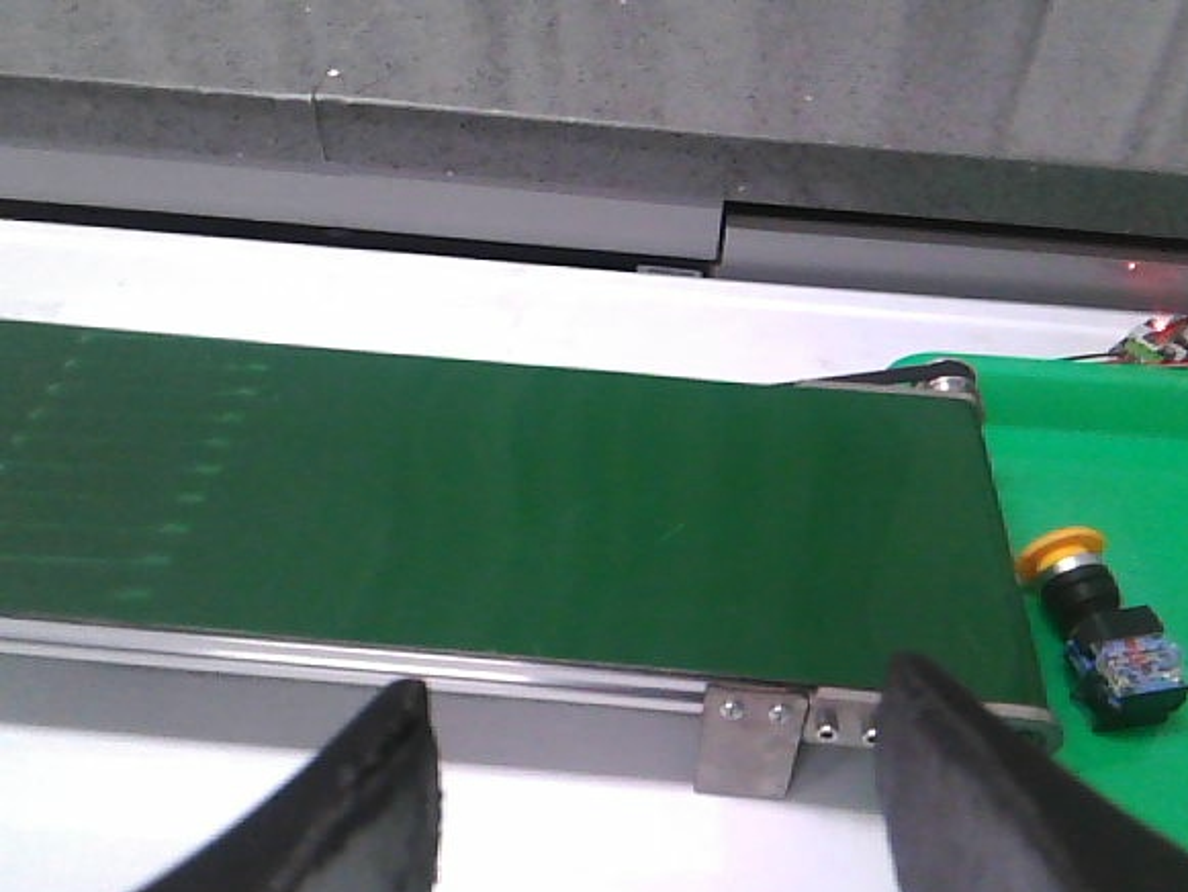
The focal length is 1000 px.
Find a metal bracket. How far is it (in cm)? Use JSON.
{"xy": [751, 725], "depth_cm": 33.5}
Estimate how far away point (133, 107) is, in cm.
53.7
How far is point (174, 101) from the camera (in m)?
0.532
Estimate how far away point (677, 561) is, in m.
0.356
